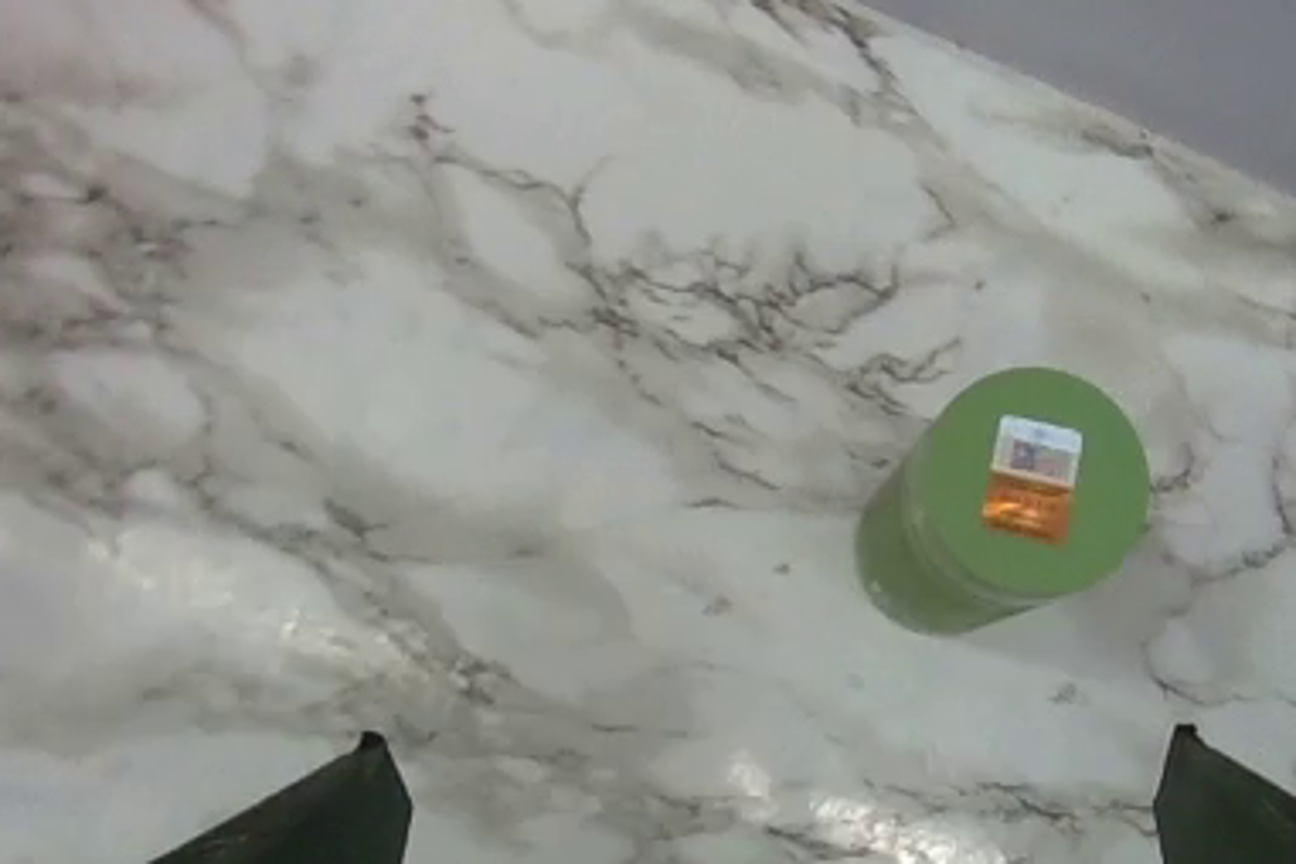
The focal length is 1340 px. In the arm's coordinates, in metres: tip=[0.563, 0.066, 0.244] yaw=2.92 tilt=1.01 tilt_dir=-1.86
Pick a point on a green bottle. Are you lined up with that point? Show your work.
Green bottle: pixel (1015, 505)
Where the gripper would land if it went straight down: (725, 776)
Offset right in the picture ≈ 0.058 m
Offset up in the picture ≈ 0.056 m
Picture right, in the arm's axes = (cos(yaw), sin(yaw)) = (cos(2.92), sin(2.92)) = (-0.976, 0.220)
Picture up, in the arm's axes = (-sin(yaw), cos(yaw)) = (-0.220, -0.976)
Move = offset right * picture right + offset up * picture up = 0.058 * (-0.976, 0.220) + 0.056 * (-0.220, -0.976) = (-0.069, -0.042) m
Goal = tip + move = (0.563, 0.066) + (-0.069, -0.042) = (0.494, 0.024) m
Distance to move = sqrt((-0.069)^2 + (-0.042)^2) = 0.081 m
Lined up (within 0.02 m)? 0.081 >= 0.02, so no
